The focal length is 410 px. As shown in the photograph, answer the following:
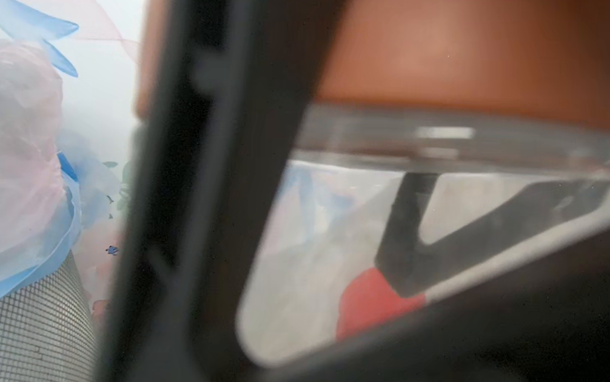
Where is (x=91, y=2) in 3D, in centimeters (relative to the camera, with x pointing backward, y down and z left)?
(-45.8, -17.7, 20.8)

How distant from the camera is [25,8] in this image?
0.441 metres

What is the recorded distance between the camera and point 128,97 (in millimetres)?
497

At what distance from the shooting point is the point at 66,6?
45.2 cm

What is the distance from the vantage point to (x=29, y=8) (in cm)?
44.2

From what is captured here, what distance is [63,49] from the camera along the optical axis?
1.514ft

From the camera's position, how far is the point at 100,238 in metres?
0.528

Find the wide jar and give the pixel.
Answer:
[484,145]

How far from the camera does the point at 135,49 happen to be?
0.486 meters

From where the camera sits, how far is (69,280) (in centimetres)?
33.2
